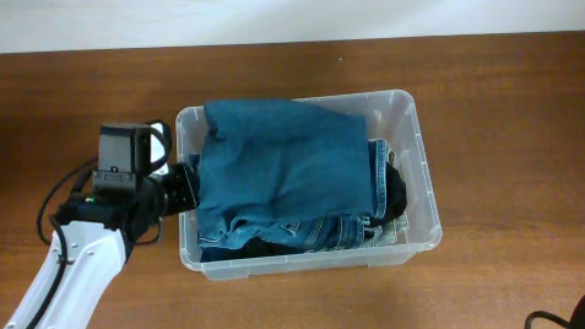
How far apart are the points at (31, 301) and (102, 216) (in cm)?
12.0
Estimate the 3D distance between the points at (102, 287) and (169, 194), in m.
0.21
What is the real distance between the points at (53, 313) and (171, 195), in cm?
28.7
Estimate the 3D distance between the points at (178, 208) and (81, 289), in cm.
26.7
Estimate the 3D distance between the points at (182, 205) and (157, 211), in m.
0.05
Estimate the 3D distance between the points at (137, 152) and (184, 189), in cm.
11.4
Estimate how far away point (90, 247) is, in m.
0.54
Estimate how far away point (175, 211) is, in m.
0.76
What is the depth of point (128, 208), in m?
0.59
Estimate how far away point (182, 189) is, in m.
0.75
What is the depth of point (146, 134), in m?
0.66
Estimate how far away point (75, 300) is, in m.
0.49
